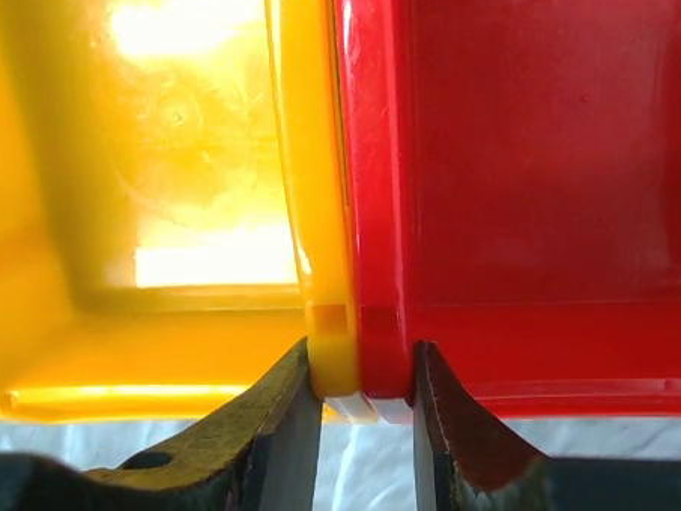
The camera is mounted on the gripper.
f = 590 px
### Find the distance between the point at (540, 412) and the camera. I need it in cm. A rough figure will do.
The point at (540, 412) sits about 15 centimetres away.

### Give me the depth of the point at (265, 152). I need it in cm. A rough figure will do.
Depth: 18 centimetres.

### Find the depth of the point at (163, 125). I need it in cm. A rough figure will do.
The depth is 18 centimetres.

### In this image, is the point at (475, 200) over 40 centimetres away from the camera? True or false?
false

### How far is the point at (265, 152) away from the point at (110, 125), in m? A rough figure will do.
0.05 metres

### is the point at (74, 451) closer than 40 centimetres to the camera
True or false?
true

